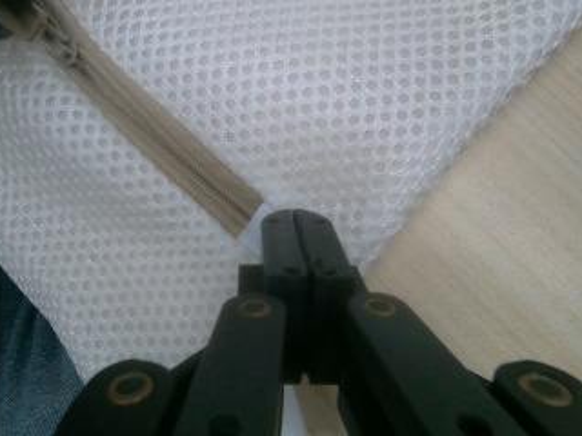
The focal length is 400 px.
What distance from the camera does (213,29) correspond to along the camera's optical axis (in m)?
0.115

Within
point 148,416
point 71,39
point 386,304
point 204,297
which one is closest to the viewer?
point 148,416

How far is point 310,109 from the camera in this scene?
0.107m

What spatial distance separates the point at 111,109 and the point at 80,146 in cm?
1.6

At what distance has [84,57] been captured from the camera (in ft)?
0.378

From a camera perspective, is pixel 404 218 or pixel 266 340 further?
pixel 404 218

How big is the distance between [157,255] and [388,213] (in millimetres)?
59

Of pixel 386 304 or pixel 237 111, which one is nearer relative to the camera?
pixel 386 304

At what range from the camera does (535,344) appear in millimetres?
107

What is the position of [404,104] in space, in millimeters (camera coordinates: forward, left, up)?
(107, -30, 30)

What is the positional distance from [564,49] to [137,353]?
0.436 feet

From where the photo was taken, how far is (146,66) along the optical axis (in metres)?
0.114

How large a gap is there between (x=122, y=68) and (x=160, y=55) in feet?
0.041

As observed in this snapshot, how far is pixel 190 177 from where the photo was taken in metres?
0.095

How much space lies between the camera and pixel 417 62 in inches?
4.30

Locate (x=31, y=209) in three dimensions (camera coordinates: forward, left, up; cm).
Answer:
(9.8, 6.9, 0.2)

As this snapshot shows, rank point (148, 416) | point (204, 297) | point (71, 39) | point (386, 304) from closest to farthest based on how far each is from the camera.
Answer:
point (148, 416) < point (386, 304) < point (204, 297) < point (71, 39)

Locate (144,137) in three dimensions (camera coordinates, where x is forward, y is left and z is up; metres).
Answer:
(0.099, 0.038, 0.021)

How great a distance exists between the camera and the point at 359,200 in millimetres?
105

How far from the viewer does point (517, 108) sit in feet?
0.361

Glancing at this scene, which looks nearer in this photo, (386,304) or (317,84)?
(386,304)
